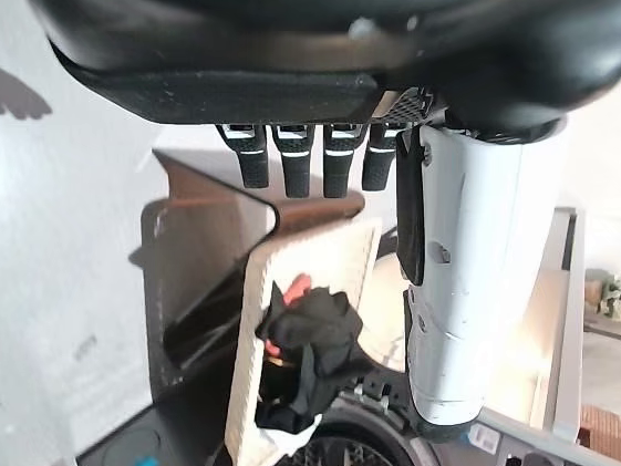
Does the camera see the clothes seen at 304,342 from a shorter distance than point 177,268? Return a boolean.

True

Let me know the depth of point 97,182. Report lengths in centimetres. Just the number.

57.0

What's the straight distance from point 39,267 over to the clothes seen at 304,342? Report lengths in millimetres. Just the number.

404

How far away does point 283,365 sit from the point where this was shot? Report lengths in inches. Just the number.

20.7

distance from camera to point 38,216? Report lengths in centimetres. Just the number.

51.7

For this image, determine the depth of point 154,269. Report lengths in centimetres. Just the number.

68.8

